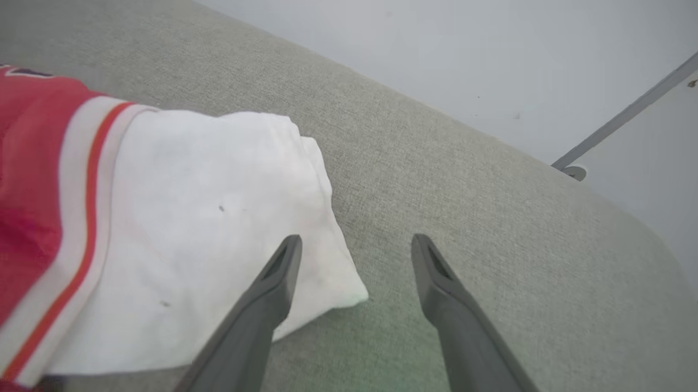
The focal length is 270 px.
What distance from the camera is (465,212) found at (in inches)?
7.73

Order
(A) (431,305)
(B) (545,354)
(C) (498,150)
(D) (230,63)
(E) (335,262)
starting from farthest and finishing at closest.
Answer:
(C) (498,150) > (D) (230,63) > (B) (545,354) > (E) (335,262) > (A) (431,305)

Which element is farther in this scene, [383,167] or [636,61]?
[636,61]

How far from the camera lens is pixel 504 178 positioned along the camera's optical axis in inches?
9.24

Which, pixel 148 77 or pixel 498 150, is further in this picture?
pixel 498 150

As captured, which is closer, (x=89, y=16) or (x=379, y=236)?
(x=379, y=236)

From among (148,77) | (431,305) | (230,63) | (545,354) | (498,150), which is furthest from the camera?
(498,150)

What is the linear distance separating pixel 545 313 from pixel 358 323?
130mm

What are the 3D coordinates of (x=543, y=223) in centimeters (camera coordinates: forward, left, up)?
(21.7, -16.1, -2.3)

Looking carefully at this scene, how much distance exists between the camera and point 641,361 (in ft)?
0.58

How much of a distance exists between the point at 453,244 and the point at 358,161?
86 mm

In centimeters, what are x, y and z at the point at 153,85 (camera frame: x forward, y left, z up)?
(18.0, 13.4, 7.6)

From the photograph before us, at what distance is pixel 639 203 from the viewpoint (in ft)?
1.61

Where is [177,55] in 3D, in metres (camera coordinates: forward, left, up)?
(0.202, 0.132, 0.108)

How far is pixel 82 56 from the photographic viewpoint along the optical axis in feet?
0.59

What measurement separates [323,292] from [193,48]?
8.57 inches

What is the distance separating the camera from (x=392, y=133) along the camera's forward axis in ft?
0.73

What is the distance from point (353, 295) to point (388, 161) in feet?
0.34

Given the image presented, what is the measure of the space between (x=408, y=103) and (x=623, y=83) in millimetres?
289

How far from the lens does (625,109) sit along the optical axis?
0.34m

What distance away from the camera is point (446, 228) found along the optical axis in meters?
0.18

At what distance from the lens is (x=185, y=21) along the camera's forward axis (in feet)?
0.76

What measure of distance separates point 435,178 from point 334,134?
3.32 inches
